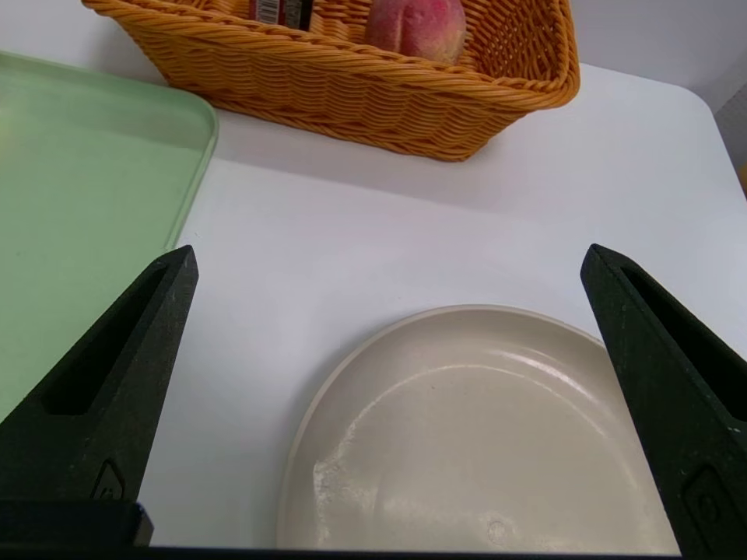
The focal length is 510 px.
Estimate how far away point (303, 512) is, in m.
0.215
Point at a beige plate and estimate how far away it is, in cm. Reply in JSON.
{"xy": [466, 448], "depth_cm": 25.0}
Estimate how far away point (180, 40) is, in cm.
29.1
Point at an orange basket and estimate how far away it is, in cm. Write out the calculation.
Location: (310, 80)
Edges: (166, 80), (578, 80)
Span in the image = 578 - 166 = 412 px
Actual span ≈ 26.5 cm
Depth = focal length × actual span / span in the image = 510 × 26.5 / 412 = 32.8 cm
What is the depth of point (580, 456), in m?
0.257
